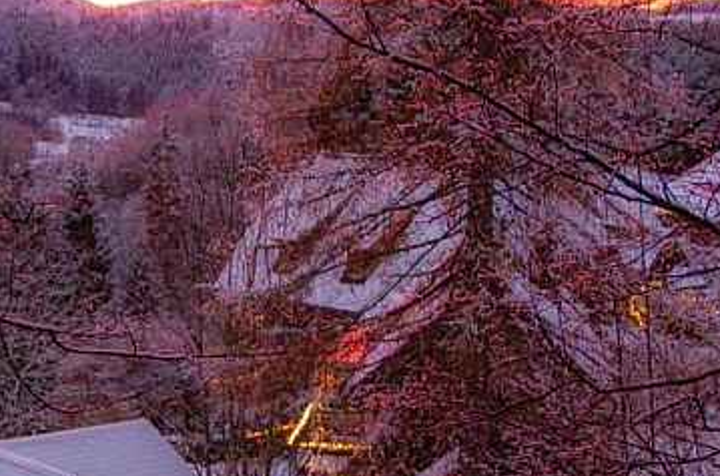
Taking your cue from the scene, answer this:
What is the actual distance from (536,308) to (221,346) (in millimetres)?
7137

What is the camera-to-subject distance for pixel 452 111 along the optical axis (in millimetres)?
3384

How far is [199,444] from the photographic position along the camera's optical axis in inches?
794

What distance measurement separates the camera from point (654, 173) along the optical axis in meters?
3.81

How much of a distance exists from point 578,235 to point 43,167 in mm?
31648

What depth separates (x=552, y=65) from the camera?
3829 millimetres

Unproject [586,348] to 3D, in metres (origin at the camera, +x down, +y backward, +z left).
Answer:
(0.87, -8.85, -1.75)

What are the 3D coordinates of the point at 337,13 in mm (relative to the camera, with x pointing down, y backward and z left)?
(-1916, -9453, 200)

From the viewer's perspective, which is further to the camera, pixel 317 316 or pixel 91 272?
pixel 91 272

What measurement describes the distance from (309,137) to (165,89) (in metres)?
46.5

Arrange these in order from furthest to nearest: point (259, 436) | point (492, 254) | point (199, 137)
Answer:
1. point (199, 137)
2. point (259, 436)
3. point (492, 254)

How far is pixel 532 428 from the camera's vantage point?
543 centimetres

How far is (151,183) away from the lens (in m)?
34.9

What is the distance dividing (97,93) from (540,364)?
5543 cm

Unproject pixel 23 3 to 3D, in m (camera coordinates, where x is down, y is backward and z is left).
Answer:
(-0.83, -3.75, 1.18)

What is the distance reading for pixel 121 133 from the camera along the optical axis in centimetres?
5485

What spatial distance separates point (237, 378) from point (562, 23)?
8560 mm

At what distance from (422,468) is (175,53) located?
43.5 m

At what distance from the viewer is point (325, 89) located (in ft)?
37.1

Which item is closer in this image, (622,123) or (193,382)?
(622,123)

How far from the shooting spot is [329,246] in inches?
450

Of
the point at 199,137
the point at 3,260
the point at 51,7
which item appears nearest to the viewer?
the point at 51,7

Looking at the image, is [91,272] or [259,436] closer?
[259,436]
